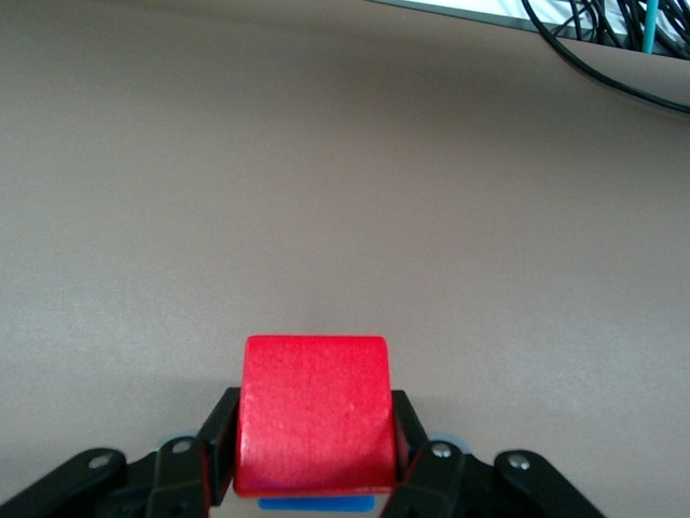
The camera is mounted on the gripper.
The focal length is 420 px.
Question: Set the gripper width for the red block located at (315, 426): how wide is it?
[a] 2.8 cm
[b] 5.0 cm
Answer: [b] 5.0 cm

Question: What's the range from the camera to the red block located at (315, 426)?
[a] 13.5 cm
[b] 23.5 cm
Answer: [a] 13.5 cm

